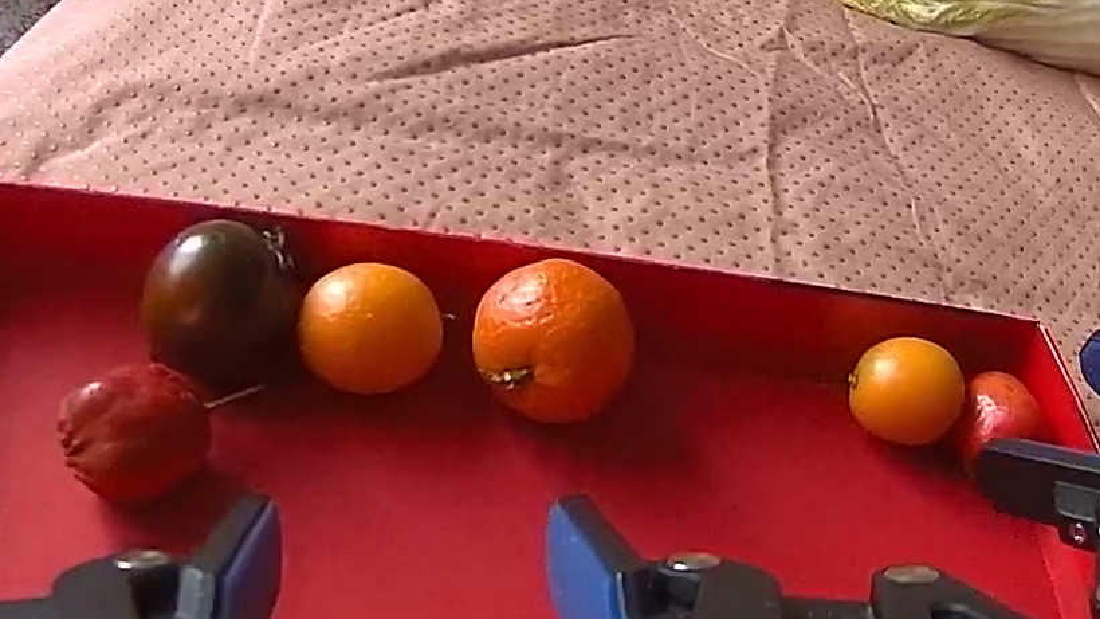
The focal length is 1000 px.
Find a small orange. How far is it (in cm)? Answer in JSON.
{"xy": [549, 330], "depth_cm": 23.5}
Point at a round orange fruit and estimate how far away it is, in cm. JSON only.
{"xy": [907, 386], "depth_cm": 24.6}
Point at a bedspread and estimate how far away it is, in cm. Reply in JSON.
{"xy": [557, 34], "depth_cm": 38.6}
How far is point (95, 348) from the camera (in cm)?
25.6
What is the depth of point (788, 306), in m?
0.261
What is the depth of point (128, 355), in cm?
25.6
